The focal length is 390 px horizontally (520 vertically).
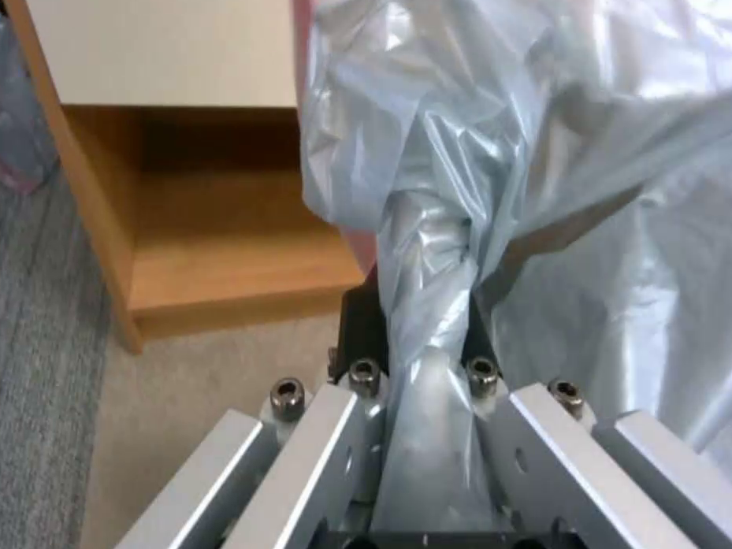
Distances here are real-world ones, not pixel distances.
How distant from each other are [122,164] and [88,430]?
0.239m

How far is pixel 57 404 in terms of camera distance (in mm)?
450

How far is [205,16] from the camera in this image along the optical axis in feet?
0.960

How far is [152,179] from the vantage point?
56.9 cm

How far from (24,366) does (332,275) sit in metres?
0.386

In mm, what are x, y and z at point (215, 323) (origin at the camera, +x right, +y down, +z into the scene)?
(-202, 49, 519)

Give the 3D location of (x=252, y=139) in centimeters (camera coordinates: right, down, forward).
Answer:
(-19.5, -17.4, 66.5)

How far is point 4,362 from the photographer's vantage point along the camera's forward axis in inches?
18.15

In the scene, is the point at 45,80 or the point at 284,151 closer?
the point at 45,80

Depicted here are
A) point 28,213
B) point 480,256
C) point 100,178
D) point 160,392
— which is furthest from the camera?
point 28,213

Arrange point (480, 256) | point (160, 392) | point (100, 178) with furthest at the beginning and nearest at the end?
point (160, 392)
point (100, 178)
point (480, 256)

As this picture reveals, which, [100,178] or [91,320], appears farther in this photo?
[91,320]

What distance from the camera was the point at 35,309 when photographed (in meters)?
0.502

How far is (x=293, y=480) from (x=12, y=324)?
0.601 m

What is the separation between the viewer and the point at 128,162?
1.646 ft

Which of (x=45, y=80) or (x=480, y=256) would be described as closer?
(x=480, y=256)

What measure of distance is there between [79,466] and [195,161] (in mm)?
350

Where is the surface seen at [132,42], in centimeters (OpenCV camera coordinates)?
(-17.6, -13.1, 28.8)

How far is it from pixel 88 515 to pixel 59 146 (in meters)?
0.287

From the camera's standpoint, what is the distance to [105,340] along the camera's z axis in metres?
0.499

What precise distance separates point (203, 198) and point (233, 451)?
550mm

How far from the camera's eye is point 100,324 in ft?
1.672

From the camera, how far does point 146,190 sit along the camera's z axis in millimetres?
557
